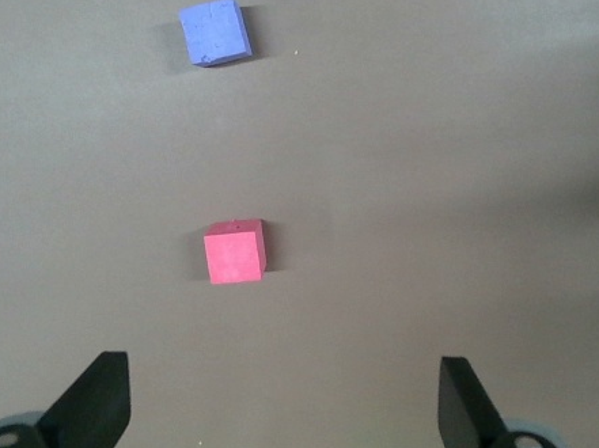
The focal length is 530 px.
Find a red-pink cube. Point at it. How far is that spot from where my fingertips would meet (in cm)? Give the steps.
Where the fingertips would meet: at (285, 386), depth ~ 16.4 cm
Red-pink cube: at (235, 254), depth ~ 60.8 cm
Forward = object depth - fingertip depth = 60.8 - 16.4 = 44.4 cm
Right of the fingertips ~ -8.5 cm
Down from the fingertips ~ 1.5 cm
Straight-line distance = sqrt(forward**2 + right**2 + down**2) = sqrt(44.4**2 + (-8.5)**2 + 1.5**2) = 45.2 cm
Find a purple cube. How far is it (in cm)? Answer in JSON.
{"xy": [216, 31], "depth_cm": 56.5}
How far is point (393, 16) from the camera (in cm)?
61.8
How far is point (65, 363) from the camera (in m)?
0.70
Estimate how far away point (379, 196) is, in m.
0.66
